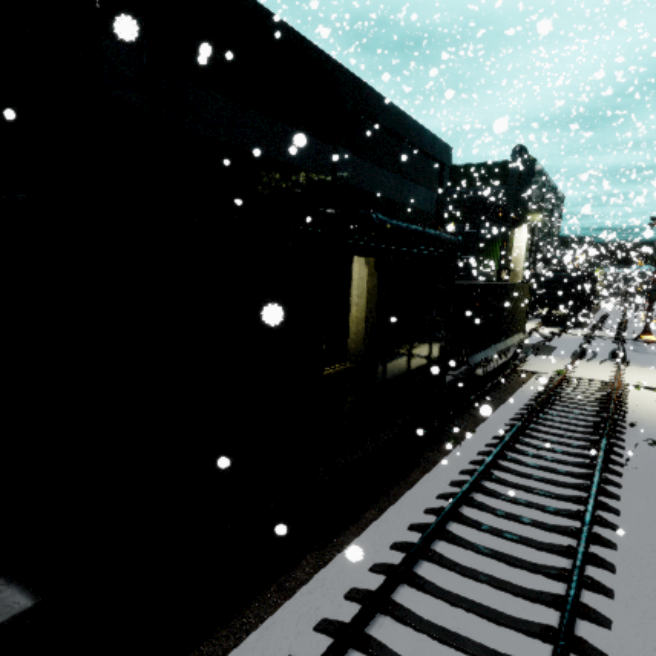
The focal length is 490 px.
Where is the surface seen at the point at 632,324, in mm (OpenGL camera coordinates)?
(31991, 149, -54935)

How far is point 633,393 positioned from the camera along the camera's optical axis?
69.1 ft

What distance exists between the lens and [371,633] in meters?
5.87

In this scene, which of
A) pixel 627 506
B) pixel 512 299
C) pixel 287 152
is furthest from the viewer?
pixel 512 299

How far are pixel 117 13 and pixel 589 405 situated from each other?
18.1 m

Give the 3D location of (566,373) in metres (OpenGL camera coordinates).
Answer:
(11.07, -2.22, -23.88)

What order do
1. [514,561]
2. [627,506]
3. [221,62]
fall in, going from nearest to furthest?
[514,561] < [627,506] < [221,62]

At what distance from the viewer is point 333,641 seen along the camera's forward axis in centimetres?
531

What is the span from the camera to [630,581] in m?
7.55

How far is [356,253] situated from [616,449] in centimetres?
1011

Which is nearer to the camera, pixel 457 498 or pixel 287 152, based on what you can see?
pixel 457 498

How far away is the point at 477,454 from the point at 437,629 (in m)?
6.86

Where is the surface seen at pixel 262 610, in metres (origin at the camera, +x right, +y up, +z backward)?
(-0.88, -3.78, -6.25)

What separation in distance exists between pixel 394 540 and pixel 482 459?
4.39 metres

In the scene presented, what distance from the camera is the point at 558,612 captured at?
6.61m

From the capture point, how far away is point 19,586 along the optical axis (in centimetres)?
407

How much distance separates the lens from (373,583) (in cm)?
689

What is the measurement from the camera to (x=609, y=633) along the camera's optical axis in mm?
6277

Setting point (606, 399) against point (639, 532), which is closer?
point (639, 532)

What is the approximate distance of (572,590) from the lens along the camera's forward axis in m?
6.64

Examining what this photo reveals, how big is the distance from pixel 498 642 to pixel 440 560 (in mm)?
1584

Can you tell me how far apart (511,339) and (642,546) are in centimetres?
1453
